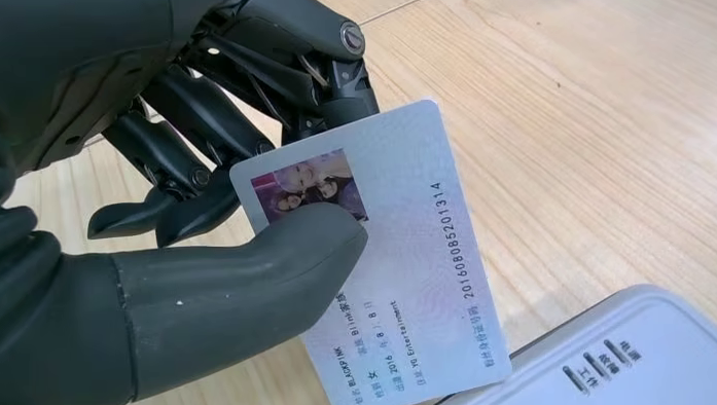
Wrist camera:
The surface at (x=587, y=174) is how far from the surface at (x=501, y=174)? roughly 3.3 centimetres
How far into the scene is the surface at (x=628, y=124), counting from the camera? roughly 19.9 centimetres
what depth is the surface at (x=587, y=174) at roughly 18.6 centimetres
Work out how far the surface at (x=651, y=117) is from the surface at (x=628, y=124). roughly 1.0 centimetres
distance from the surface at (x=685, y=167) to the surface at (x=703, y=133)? roughly 2.1 centimetres
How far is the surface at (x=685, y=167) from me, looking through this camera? roughly 18.1 centimetres
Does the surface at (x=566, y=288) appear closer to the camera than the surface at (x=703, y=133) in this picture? yes
